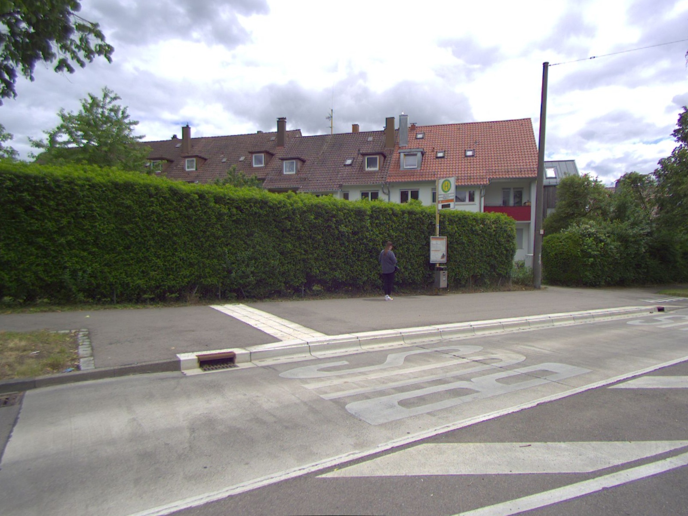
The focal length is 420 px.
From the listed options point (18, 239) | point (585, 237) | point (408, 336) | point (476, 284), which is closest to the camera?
point (408, 336)

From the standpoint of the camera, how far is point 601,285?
68.1 feet

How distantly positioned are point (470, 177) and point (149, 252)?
23455 mm

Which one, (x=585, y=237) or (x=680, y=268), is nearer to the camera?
(x=585, y=237)

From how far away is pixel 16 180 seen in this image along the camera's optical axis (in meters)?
8.61

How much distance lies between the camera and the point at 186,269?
10572 millimetres

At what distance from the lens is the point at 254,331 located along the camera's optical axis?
718 cm

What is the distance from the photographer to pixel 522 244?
30.0 metres

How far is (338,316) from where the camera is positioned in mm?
8969

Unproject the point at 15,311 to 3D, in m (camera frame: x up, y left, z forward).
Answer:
(-1.01, 6.40, 8.16)

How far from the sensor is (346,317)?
29.0ft

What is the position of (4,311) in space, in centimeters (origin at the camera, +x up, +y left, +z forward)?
(-101, 675, 832)

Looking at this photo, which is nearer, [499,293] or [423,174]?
[499,293]

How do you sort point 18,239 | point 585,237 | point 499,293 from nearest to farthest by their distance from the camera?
point 18,239, point 499,293, point 585,237

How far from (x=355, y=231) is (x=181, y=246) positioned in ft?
17.2

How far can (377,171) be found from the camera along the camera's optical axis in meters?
31.5

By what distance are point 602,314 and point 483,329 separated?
538 cm

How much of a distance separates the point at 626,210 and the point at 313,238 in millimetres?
21507

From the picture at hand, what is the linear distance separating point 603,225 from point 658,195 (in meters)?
6.25

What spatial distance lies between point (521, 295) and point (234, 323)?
10.5m

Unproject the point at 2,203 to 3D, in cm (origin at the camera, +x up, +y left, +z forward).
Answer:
(106, 694, 853)

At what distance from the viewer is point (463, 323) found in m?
8.96
